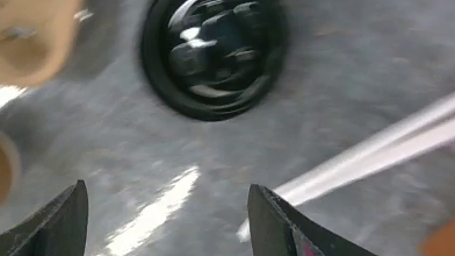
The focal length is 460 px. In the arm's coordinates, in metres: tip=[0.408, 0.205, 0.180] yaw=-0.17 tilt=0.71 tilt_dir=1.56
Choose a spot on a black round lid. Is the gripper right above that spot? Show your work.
Black round lid: pixel (212, 47)
Going straight down, the gripper lands at: (203, 122)
Error right in the image ~ 0.008 m
Error up in the image ~ 0.050 m
Image right, in the arm's axes = (cos(yaw), sin(yaw)) = (cos(-0.17), sin(-0.17)) = (0.986, -0.169)
Image up, in the arm's axes = (-sin(yaw), cos(yaw)) = (0.169, 0.986)
Move = error right * image right + error up * image up = 0.008 * (0.986, -0.169) + 0.050 * (0.169, 0.986) = (0.016, 0.048) m
New position = tip + move = (0.408, 0.205) + (0.016, 0.048) = (0.424, 0.253) m
Length of the move = sqrt(0.016**2 + 0.048**2) = 0.051 m
Lined up (within 0.02 m)? 0.051 >= 0.02, so no
